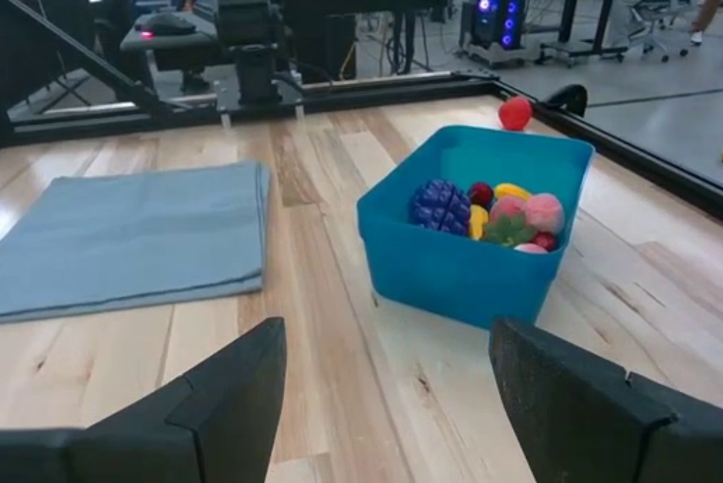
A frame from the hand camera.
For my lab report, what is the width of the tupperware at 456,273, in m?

0.154 m

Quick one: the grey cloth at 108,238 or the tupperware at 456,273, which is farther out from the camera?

the grey cloth

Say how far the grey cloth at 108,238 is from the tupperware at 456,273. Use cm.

30.2 cm

